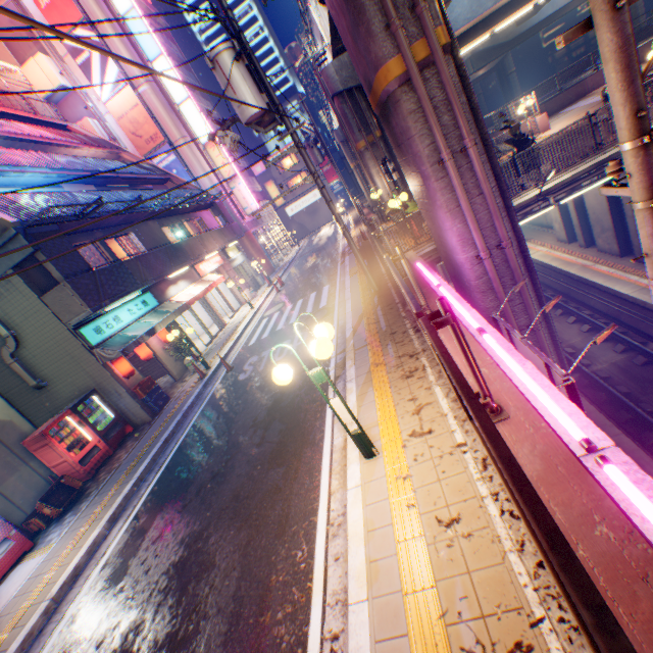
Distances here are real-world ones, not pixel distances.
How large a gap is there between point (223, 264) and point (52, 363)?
13530mm

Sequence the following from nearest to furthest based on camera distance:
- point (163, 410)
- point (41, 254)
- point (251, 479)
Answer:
point (251, 479)
point (41, 254)
point (163, 410)

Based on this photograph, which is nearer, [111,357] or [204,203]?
[111,357]

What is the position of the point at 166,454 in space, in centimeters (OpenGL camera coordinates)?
(-456, -366, -932)

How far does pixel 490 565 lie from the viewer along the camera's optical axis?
2.98 m

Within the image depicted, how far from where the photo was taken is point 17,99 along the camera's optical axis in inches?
840

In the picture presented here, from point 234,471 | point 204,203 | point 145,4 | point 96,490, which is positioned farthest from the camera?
point 145,4

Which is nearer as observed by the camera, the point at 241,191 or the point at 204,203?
the point at 204,203

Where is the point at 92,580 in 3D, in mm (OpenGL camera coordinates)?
(-4474, -4844, -6238)

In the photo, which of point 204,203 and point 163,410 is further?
point 204,203

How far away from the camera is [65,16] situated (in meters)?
24.0

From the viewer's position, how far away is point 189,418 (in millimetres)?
10797

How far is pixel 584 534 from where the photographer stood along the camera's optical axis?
200 cm

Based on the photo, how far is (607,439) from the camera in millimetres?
3135

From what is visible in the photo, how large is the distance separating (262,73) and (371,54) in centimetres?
346

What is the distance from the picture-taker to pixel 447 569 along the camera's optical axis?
10.3ft

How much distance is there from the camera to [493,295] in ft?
29.3

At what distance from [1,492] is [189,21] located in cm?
9015

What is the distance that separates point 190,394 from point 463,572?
11336 millimetres

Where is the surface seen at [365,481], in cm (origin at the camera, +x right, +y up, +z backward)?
(55, -215, -454)

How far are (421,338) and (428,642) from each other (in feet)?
16.3

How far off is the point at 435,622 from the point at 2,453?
1209 cm

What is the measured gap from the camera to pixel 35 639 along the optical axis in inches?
221
